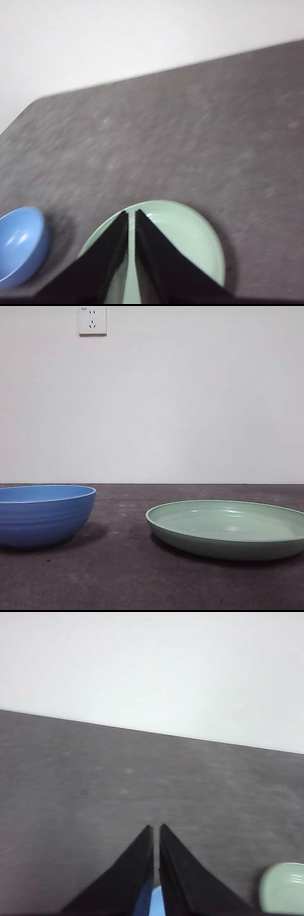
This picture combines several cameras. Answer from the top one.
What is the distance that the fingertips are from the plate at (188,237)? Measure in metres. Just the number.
0.276

